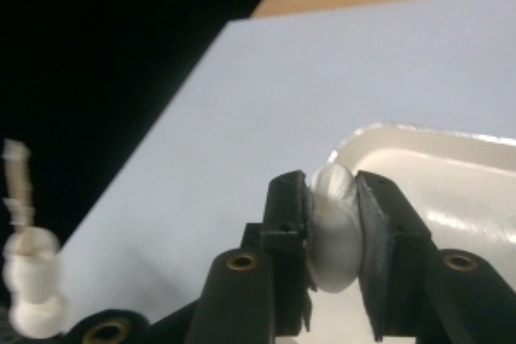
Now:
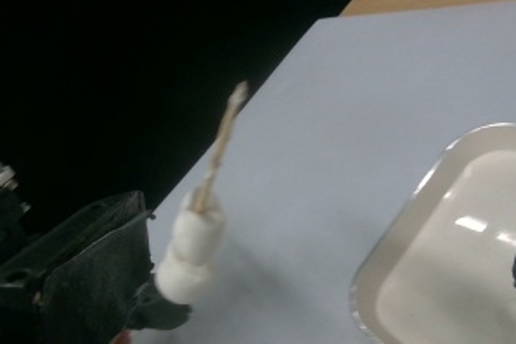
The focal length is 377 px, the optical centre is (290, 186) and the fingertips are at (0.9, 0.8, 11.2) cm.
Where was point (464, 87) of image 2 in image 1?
[356, 86]
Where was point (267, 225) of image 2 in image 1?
[173, 236]
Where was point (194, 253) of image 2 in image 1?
[30, 293]
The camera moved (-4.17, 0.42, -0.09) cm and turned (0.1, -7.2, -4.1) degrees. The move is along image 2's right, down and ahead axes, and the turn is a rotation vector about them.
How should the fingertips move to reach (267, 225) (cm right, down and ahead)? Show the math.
In image 1: (173, 236)
Lens distortion: small
With the camera's turn undone = (173, 236) rotated by (-0.1, 7.2, 4.1) degrees = (220, 229)
Disparity in x = 220 - 267 = -47 px
Pixels from centre = 220 - 290 = -70 px
Depth = (focal length * move right - pixels from centre * move ahead) / disparity = (377 * (-4.17) - (-70) * (-0.09)) / (-47) = (-1572.09 - 6.3) / (-47) = -1578.39 / (-47) = 33.6 cm
Right of the camera = (x - centre x) * depth / focal length = (267 - 290) * 33.6 / 377 = -2.0 cm
Down from the camera = (y - centre y) * depth / focal length = (225 - 186) * 33.6 / 377 = 3.5 cm
From the fingertips = (right, down, depth) - fingertips = (-2.0, 3.5, 33.6) - (0.9, 0.8, 11.2) = (-2.9, 2.7, 22.4) cm
Between the fingers? no
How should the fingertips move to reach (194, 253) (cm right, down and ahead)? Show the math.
In image 1: (30, 293)
Lens distortion: small
With the camera's turn undone = (30, 293) rotated by (-0.1, 7.2, 4.1) degrees = (88, 270)
Disparity in x = 88 - 194 = -106 px
Pixels from centre = 88 - 290 = -202 px
Depth = (focal length * move right - pixels from centre * move ahead) / disparity = (377 * (-4.17) - (-202) * (-0.09)) / (-106) = (-1572.09 - 18.18) / (-106) = -1590.27 / (-106) = 15.0 cm
Right of the camera = (x - centre x) * depth / focal length = (194 - 290) * 15.0 / 377 = -3.8 cm
Down from the camera = (y - centre y) * depth / focal length = (253 - 186) * 15.0 / 377 = 2.7 cm
From the fingertips = (right, down, depth) - fingertips = (-3.8, 2.7, 15.0) - (0.9, 0.8, 11.2) = (-4.7, 1.9, 3.8) cm
Between the fingers? no
